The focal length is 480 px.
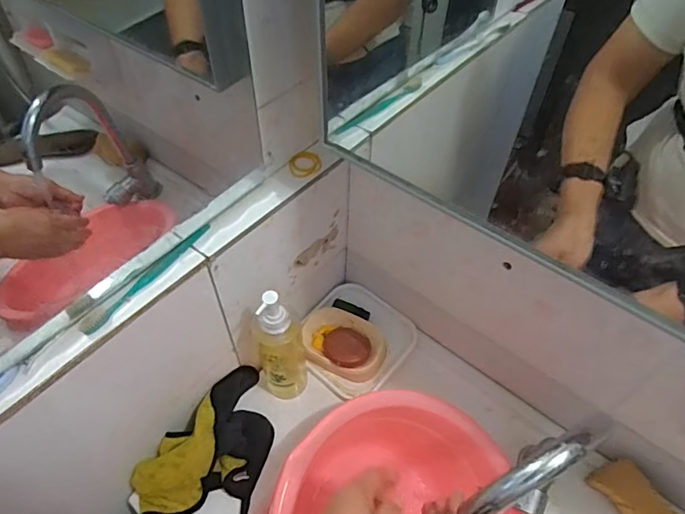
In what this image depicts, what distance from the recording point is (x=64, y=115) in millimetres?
1033

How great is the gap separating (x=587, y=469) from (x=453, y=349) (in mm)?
231

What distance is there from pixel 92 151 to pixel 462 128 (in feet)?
2.475

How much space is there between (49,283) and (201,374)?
425 mm

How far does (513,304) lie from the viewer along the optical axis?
0.612 meters

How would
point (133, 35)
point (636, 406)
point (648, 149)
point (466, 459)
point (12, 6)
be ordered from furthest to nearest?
1. point (133, 35)
2. point (12, 6)
3. point (648, 149)
4. point (466, 459)
5. point (636, 406)

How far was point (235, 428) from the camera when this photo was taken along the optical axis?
66.2 cm

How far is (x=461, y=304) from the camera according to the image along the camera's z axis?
680mm

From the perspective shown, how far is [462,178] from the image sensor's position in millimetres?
1006

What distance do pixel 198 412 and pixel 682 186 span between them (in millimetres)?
749

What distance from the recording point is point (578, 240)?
2.096ft

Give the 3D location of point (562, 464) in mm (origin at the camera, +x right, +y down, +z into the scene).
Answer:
(184, 174, 407)

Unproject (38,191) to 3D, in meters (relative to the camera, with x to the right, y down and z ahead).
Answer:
(-0.476, -0.103, 0.733)

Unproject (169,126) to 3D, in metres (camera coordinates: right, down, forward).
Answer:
(-0.360, -0.270, 0.979)

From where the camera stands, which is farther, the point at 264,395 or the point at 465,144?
the point at 465,144

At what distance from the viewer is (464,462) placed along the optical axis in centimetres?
69.1

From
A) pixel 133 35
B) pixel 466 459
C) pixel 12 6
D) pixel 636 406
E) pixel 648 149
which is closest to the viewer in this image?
pixel 636 406

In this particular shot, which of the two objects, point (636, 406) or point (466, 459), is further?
point (466, 459)

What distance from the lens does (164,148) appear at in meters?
1.001

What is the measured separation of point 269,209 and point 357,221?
0.658 ft

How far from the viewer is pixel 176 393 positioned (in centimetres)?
64.4

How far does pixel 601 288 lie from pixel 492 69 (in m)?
0.583

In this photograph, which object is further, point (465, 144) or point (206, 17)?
point (465, 144)
